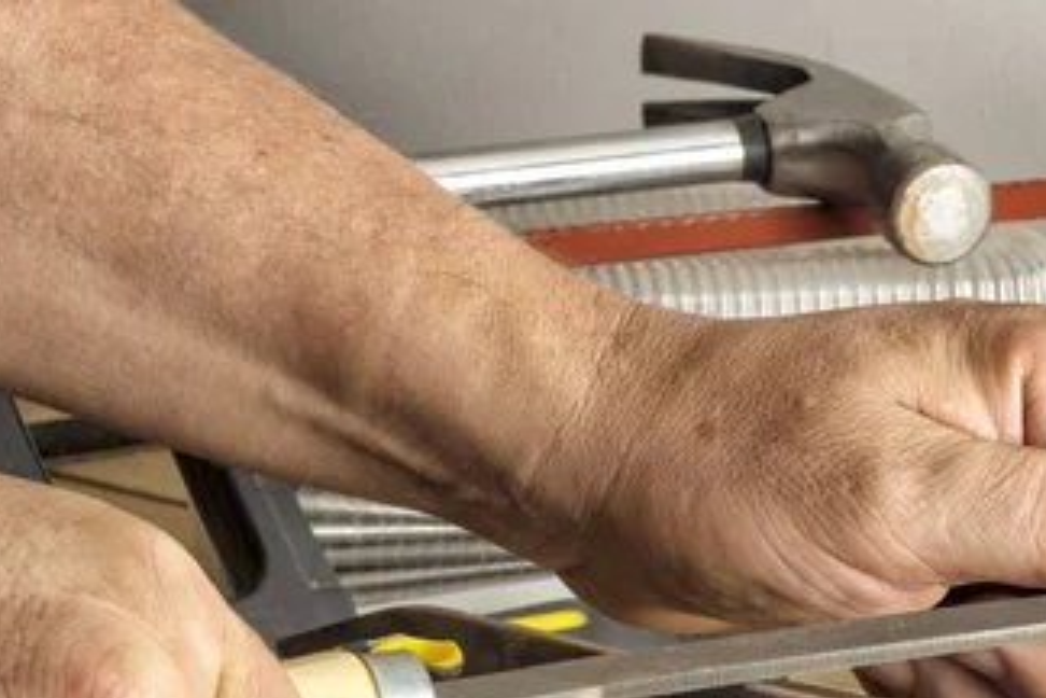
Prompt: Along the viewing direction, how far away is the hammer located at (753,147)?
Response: 1.45 m

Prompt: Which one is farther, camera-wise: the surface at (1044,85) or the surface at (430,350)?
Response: The surface at (1044,85)

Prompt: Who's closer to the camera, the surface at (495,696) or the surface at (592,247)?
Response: The surface at (495,696)

